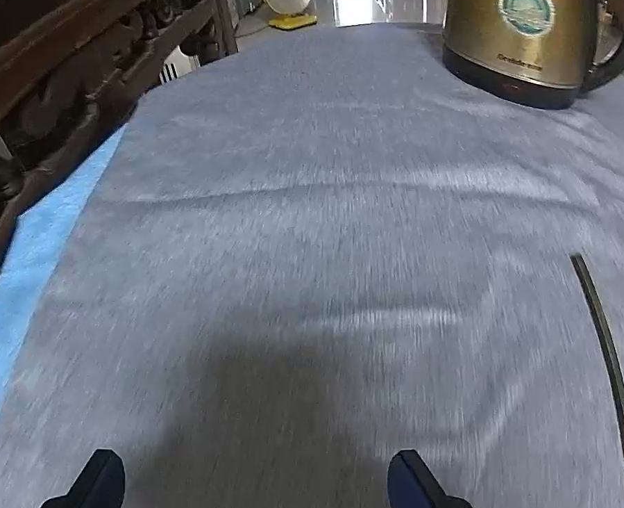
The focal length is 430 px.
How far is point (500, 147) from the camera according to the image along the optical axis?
313 mm

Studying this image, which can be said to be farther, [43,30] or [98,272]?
[43,30]

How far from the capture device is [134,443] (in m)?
0.17

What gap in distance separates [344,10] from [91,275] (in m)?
2.79

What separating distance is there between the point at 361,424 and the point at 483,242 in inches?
5.36

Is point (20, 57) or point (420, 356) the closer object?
point (420, 356)

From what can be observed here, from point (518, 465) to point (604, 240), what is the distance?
0.18 meters

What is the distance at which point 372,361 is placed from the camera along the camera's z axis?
19.6 centimetres

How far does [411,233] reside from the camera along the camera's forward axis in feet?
0.82

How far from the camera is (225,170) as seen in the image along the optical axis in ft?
0.98

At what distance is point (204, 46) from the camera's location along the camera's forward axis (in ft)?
2.28

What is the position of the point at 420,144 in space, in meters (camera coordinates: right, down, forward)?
(0.084, -0.085, 0.312)

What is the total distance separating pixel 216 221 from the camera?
263 mm

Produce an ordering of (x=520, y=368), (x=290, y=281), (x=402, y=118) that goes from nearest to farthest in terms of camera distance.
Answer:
(x=520, y=368)
(x=290, y=281)
(x=402, y=118)

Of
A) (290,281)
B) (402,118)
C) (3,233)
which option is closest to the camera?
(290,281)

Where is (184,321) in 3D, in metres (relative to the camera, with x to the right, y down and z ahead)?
(-0.067, 0.034, 0.213)

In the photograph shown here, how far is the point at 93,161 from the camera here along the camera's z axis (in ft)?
1.07

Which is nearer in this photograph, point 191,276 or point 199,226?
point 191,276

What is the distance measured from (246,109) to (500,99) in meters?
0.24

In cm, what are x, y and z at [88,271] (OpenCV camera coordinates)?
(-13.6, 0.6, 23.7)

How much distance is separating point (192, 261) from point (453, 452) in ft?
0.57

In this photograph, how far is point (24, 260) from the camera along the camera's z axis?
24.4 centimetres

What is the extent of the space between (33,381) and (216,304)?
11.0cm
